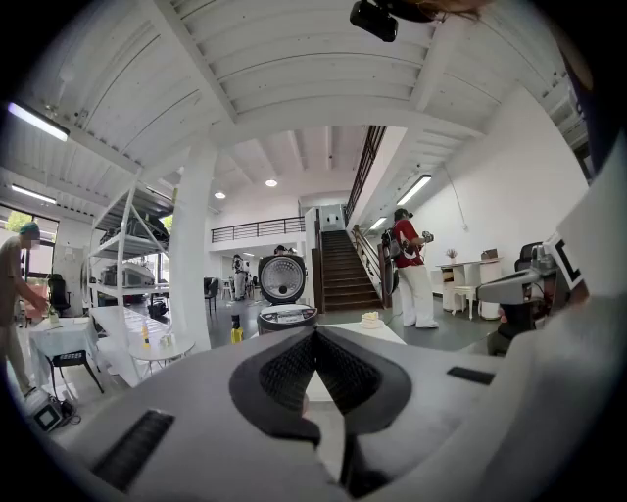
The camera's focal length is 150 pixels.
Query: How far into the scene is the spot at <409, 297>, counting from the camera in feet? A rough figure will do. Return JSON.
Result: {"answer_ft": 6}
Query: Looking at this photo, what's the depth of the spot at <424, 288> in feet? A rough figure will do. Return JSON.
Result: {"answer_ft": 5}
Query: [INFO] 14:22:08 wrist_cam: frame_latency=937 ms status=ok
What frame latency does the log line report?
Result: 937 ms
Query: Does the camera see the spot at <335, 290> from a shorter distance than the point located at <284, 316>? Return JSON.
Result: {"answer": false}
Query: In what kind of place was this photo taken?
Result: It was taken in a large indoor space with white walls and a high white ceiling.
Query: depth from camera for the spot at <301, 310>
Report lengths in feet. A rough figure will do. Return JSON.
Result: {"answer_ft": 2}
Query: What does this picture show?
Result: A fisheye view past a gripper's jaws shows a bright, white-walled room with a staircase, shelving, tables and a couple of people standing.
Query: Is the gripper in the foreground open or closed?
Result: Partly open
